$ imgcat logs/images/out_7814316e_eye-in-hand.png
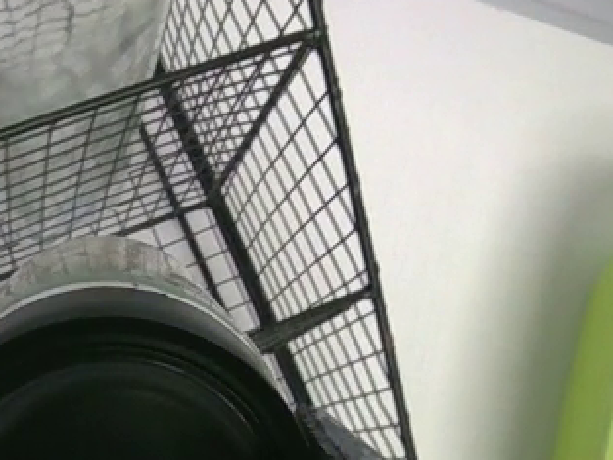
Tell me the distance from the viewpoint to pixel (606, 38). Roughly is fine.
Approx. 55 cm.
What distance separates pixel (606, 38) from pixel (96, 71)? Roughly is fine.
Approx. 40 cm.
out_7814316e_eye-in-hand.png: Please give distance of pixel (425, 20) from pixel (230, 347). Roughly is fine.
Approx. 43 cm.
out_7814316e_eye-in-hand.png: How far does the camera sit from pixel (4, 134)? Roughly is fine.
Approx. 22 cm.
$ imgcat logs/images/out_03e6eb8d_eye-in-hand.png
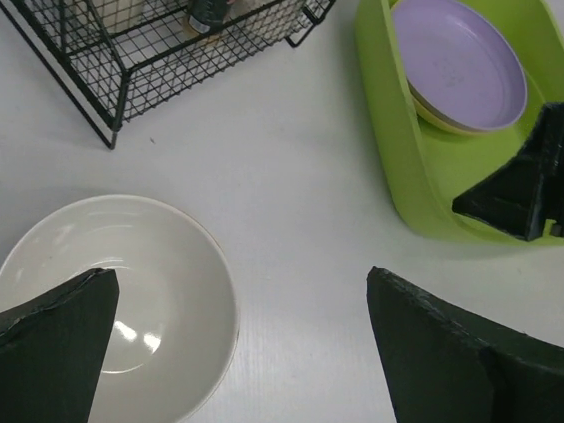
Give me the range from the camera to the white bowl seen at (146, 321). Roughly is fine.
Approx. 33 cm.
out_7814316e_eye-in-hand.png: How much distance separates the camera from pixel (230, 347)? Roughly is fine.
Approx. 12 cm.
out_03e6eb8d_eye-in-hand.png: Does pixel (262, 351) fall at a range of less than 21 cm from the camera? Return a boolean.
False
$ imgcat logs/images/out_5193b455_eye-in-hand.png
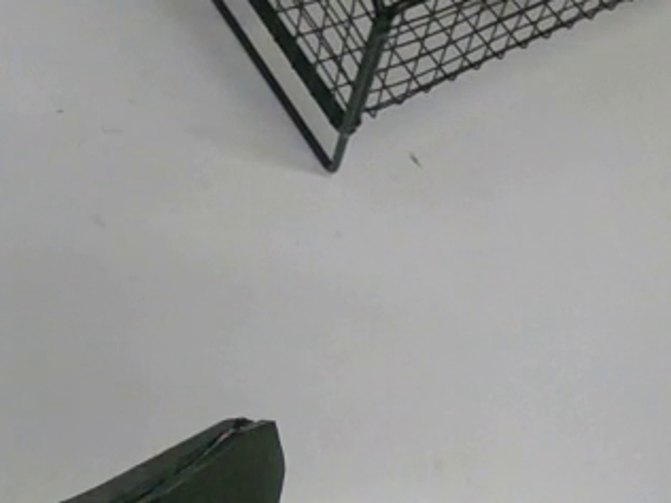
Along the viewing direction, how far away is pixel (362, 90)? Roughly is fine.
Approx. 34 cm.
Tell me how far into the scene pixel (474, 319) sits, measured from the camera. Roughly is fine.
Approx. 39 cm.
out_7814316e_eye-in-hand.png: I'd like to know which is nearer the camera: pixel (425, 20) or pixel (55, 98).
Pixel (55, 98).
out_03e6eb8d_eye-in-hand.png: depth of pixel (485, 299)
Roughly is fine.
Approx. 49 cm.
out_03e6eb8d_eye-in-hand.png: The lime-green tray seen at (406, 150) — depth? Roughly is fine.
Approx. 43 cm.
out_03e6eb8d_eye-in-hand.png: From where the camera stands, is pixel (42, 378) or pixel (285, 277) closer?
Pixel (42, 378).
